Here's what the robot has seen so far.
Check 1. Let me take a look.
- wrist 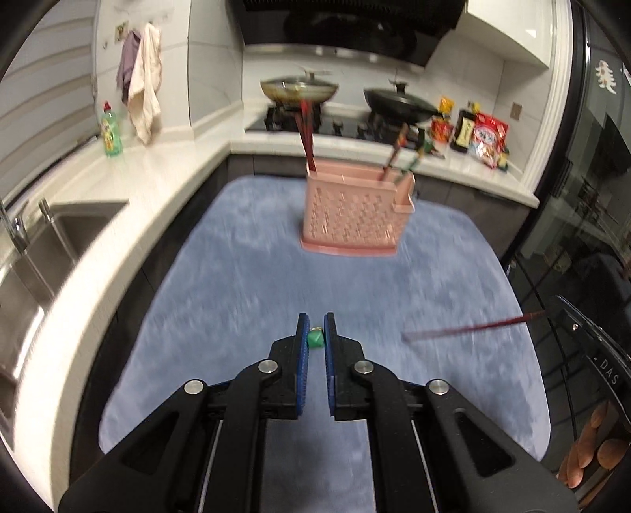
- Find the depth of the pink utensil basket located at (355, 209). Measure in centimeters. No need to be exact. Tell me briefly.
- Close to 38 centimetres.
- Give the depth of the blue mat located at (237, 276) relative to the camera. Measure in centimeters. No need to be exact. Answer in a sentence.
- I'd estimate 37 centimetres.
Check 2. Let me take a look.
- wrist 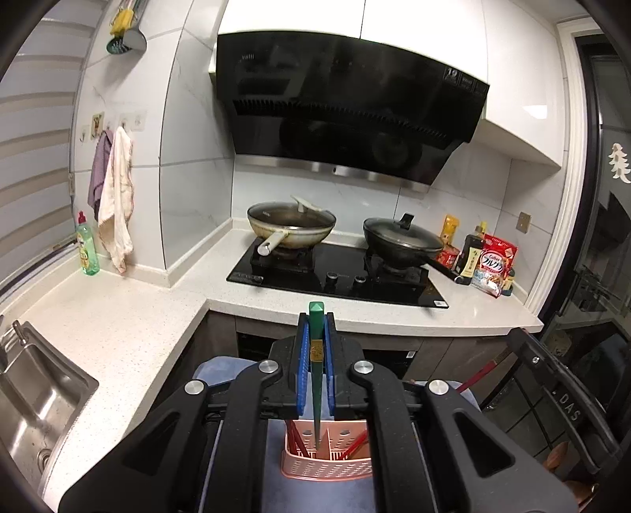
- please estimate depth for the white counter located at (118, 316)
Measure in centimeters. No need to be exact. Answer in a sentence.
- The depth is 47 centimetres.
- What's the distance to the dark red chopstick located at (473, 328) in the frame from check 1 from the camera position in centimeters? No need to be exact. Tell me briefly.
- Somewhere near 33 centimetres.
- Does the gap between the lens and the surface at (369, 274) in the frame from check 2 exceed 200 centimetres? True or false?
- False
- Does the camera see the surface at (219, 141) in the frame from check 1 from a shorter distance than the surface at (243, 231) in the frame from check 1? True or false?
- False
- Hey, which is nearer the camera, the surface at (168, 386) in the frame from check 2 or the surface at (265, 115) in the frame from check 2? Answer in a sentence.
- I'd say the surface at (168, 386) in the frame from check 2.
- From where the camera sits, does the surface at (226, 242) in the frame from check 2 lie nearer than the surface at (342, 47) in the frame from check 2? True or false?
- False
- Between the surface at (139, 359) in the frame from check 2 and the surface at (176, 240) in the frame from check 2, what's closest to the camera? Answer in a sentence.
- The closer one is the surface at (139, 359) in the frame from check 2.
